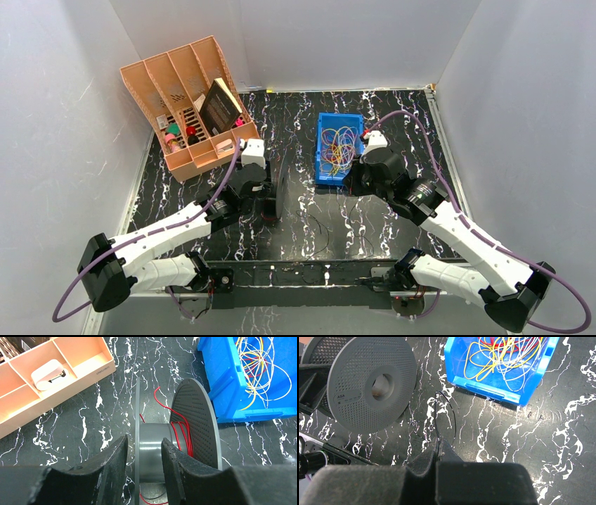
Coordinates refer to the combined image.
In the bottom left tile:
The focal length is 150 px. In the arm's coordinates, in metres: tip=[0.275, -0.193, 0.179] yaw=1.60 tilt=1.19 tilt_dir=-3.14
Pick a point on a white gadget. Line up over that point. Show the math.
White gadget: at (47, 370)
Where the gripper would land: (142, 444)
Gap right in the image ≈ -0.175 m
Gap up in the image ≈ 0.148 m
Image right, in the arm's axes = (cos(yaw), sin(yaw)) = (cos(1.60), sin(1.60)) = (-0.029, 1.000)
Image up, in the arm's axes = (-sin(yaw), cos(yaw)) = (-1.000, -0.029)
Move = gap right × image right + gap up × image up = -0.175 × (-0.029, 1.000) + 0.148 × (-1.000, -0.029) = (-0.143, -0.179) m
New position = tip + move = (0.275, -0.193) + (-0.143, -0.179) = (0.132, -0.372) m
Distance to move = √((-0.143)² + (-0.179)²) = 0.229 m
Lined up to begin with (within 0.02 m)? 0.229 ≥ 0.02, so no
